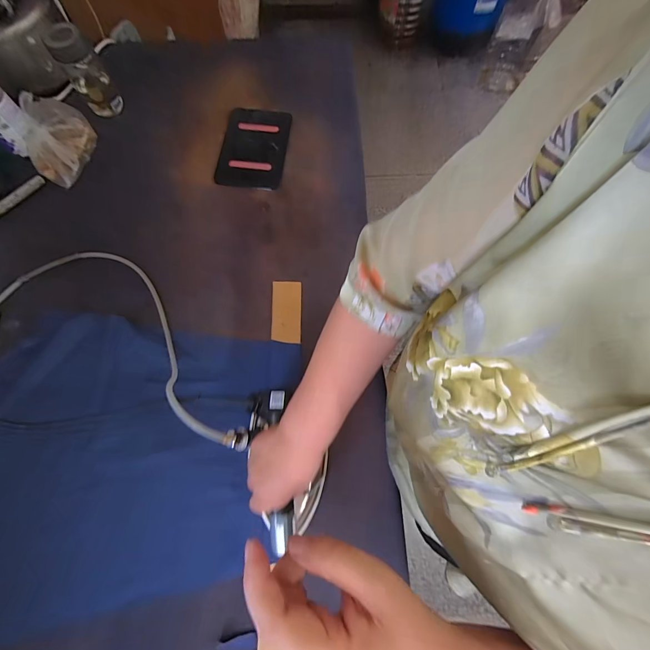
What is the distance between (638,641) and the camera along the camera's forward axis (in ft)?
0.536

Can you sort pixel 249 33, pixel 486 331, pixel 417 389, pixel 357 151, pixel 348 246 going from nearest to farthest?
1. pixel 486 331
2. pixel 417 389
3. pixel 348 246
4. pixel 357 151
5. pixel 249 33

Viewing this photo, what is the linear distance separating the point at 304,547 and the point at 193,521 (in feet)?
1.349

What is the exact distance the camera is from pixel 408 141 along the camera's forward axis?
1769 millimetres

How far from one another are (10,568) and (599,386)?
74.9 cm

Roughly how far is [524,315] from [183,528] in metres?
0.576

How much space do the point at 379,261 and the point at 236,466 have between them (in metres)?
0.422

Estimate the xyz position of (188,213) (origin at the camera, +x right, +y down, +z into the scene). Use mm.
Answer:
(-281, -231, 693)

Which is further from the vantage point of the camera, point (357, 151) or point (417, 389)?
point (357, 151)

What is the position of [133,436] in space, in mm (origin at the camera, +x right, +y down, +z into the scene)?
(-318, 185, 557)

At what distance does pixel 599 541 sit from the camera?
0.175m

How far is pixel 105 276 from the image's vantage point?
25.26 inches

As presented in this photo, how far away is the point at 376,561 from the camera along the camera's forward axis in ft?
0.709

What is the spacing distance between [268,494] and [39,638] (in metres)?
0.406

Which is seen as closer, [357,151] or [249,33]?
[357,151]

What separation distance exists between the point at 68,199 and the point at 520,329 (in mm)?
914

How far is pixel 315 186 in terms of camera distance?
2.418 ft

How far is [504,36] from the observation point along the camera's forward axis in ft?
5.592

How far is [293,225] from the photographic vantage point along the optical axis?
0.694 metres

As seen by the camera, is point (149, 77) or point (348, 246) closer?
point (348, 246)

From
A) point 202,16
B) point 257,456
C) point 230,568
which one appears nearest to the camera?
point 257,456

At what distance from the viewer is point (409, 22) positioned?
6.197 feet

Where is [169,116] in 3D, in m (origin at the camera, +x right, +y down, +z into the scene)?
(-0.365, -0.487, 0.788)
